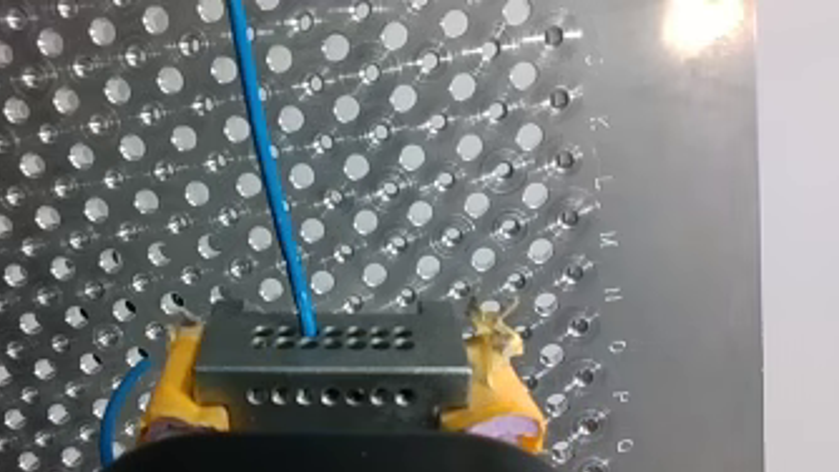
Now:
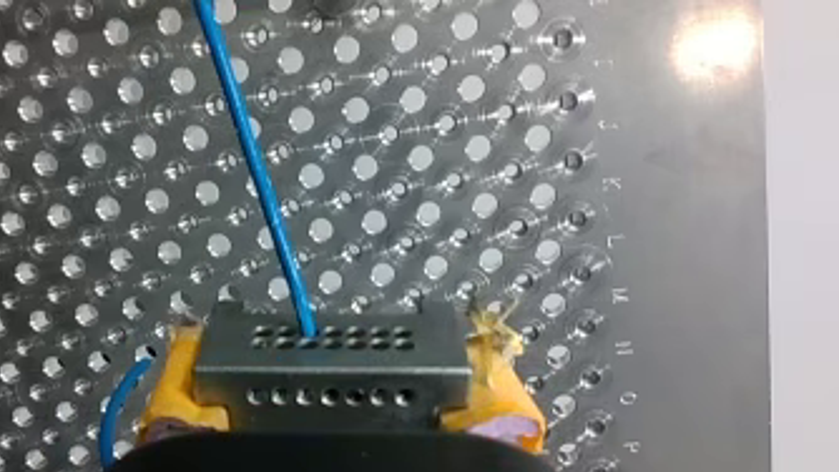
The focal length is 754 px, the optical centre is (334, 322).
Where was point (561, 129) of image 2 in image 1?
[553, 127]
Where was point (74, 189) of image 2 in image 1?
[61, 191]
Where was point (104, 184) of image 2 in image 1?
[92, 185]
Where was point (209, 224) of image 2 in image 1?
[199, 225]
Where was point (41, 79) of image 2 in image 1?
[27, 79]
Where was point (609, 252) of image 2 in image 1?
[601, 251]
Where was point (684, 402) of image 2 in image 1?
[677, 400]
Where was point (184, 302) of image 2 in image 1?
[175, 303]
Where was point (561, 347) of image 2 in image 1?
[554, 346]
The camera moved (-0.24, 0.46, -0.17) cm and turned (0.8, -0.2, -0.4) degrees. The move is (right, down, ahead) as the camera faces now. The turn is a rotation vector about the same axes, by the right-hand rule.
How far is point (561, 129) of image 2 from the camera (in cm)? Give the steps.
In image 1: (553, 127)
Lens distortion: small
With the camera's turn undone = (553, 127) rotated by (-0.8, 0.2, 0.4) degrees = (556, 140)
Disparity in y = 140 − 129 = 11 px
Pixels from centre = 140 − 322 = -182 px
Depth = (focal length × move down − pixels from centre × move ahead) ÷ disparity = (754 × 0.46 − (-182) × (-0.17)) ÷ 11 = (346.84 − 30.94) ÷ 11 = 315.9 ÷ 11 = 28.7 cm
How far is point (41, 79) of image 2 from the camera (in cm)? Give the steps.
In image 1: (27, 79)
Lens distortion: small
With the camera's turn undone = (27, 79) rotated by (-0.8, 0.2, 0.4) degrees = (33, 89)
Disparity in y = 89 − 79 = 10 px
Pixels from centre = 89 − 322 = -233 px
Depth = (focal length × move down − pixels from centre × move ahead) ÷ disparity = (754 × 0.46 − (-233) × (-0.17)) ÷ 10 = (346.84 − 39.61) ÷ 10 = 307.23 ÷ 10 = 30.7 cm
